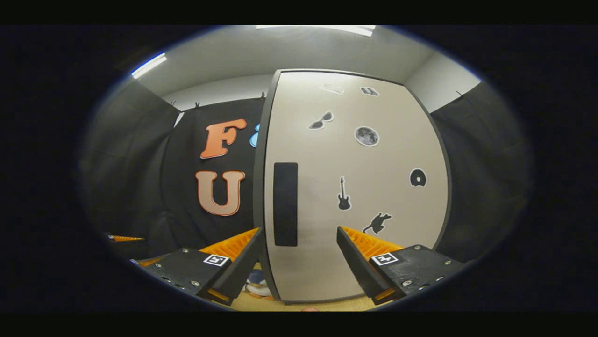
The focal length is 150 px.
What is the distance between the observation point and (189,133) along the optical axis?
0.56m

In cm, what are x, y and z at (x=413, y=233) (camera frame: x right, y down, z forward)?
(20.1, 12.4, 18.6)

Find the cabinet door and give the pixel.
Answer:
[355, 187]

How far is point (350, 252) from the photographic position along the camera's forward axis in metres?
0.10

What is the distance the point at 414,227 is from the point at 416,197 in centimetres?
6.2

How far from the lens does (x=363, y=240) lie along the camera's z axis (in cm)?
11.1

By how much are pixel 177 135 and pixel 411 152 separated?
0.89 m

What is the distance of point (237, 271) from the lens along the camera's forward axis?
0.229 ft

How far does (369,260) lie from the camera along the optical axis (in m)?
0.07

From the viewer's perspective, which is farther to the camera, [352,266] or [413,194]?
[413,194]

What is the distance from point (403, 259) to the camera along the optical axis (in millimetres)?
60

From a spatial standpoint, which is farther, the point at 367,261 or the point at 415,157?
the point at 415,157

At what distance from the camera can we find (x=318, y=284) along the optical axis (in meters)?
0.17

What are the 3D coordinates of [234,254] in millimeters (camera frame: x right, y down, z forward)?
(-49, 71, 88)

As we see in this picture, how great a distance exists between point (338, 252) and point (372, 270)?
140 mm

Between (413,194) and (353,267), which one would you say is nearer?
(353,267)

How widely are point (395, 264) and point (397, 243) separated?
0.18 metres

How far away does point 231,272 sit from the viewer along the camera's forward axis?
62mm
